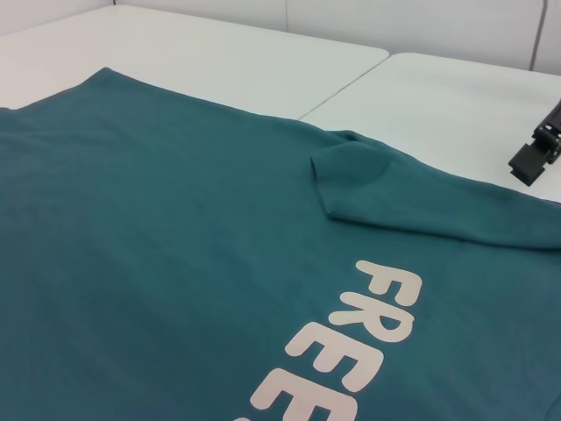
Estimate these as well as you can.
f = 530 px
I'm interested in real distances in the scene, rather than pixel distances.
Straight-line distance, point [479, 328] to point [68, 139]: 17 inches.
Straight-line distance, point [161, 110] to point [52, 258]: 10 inches.
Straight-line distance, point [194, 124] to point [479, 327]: 14 inches.
